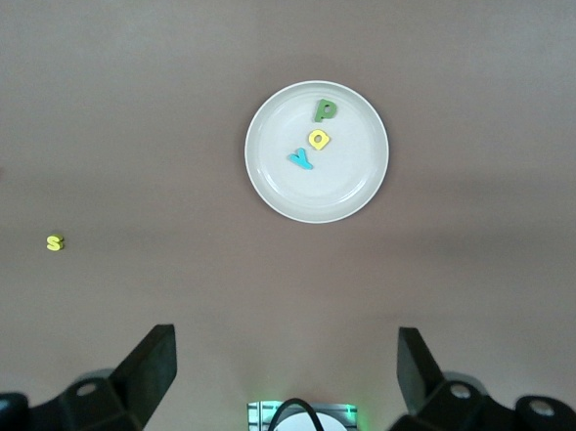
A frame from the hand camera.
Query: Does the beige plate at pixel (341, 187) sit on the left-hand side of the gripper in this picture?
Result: no
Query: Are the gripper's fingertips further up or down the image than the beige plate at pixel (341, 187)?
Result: down
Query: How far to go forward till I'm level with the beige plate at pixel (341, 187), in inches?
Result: 15.6
